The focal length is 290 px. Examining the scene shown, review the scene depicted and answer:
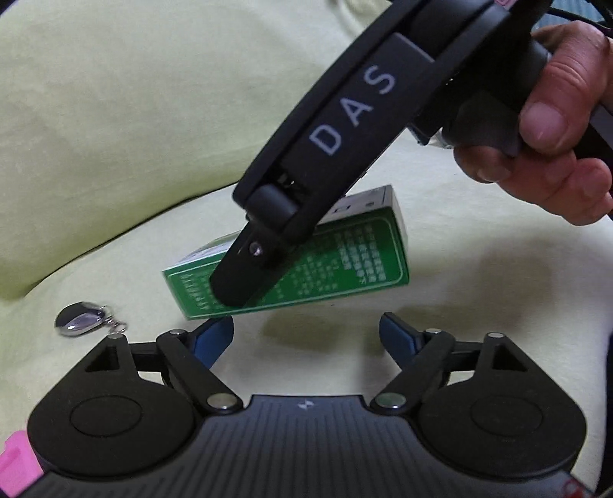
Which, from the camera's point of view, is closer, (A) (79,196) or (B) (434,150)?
(A) (79,196)

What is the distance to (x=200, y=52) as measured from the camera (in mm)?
306

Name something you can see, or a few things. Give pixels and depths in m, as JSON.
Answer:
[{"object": "key fob", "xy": [79, 319], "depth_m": 0.184}]

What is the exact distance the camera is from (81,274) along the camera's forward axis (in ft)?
0.881

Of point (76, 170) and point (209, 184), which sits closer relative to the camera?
point (76, 170)

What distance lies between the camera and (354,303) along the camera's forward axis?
18.5 centimetres

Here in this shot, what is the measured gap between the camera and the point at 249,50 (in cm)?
35.1

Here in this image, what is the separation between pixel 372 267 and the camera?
0.090 m

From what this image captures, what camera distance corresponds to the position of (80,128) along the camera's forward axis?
0.240 m

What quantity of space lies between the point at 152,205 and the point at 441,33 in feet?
1.303

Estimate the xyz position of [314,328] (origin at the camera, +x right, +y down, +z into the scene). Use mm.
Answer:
(5, 49, 172)

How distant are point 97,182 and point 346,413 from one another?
14.68 inches

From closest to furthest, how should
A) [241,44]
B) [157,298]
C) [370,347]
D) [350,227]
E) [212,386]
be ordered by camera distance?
1. [212,386]
2. [350,227]
3. [370,347]
4. [157,298]
5. [241,44]

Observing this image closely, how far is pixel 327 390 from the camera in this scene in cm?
13.7

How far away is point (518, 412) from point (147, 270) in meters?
0.294

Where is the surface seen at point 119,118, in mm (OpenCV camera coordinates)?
(-232, -162, 270)

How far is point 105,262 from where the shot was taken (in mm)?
282
